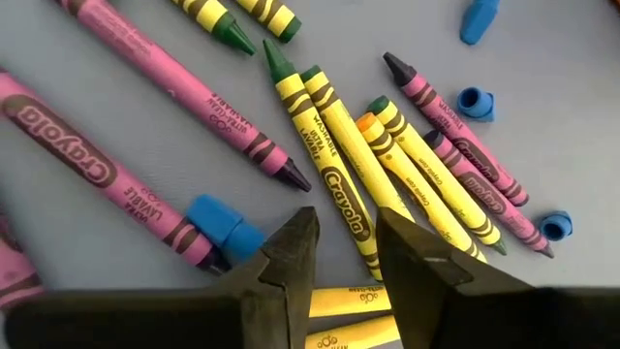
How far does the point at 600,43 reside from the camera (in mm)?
162

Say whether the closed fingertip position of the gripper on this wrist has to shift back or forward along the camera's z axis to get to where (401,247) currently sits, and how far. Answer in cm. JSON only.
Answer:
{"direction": "back", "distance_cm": 2.8}

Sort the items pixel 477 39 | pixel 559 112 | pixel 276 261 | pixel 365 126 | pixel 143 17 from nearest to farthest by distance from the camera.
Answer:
pixel 276 261 → pixel 143 17 → pixel 365 126 → pixel 477 39 → pixel 559 112

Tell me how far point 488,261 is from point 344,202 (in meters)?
0.08

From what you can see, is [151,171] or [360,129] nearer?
[151,171]

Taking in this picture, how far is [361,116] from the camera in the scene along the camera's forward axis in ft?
0.37

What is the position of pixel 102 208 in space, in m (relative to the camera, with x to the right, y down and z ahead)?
(-0.058, 0.010, 0.087)

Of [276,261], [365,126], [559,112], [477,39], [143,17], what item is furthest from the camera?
[559,112]

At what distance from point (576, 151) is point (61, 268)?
21.9 centimetres

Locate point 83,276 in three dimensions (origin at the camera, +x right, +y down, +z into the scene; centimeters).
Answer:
(-6.3, 2.8, 8.6)

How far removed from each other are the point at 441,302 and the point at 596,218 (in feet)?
0.54

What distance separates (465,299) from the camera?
5.5 cm

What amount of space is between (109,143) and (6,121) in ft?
0.07

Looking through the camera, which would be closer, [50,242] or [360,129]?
[50,242]

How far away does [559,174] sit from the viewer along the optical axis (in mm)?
155

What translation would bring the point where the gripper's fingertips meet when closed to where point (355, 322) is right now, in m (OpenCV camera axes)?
(0.005, 0.036, 0.005)

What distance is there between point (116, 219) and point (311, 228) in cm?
5.6

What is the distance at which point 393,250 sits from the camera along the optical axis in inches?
3.40

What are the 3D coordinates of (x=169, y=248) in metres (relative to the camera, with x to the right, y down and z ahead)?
(-0.042, 0.022, 0.093)

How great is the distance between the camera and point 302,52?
10.6 cm

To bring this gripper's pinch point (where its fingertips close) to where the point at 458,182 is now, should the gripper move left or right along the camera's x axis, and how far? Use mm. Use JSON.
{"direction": "right", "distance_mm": 50}

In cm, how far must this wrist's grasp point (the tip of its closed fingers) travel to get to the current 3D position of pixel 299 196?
1.8

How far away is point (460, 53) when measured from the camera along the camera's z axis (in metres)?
0.13

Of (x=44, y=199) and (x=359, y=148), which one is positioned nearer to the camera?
(x=44, y=199)

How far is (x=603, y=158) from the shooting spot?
167mm

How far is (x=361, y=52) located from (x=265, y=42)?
3.6 centimetres

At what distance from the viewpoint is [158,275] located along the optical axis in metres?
0.09
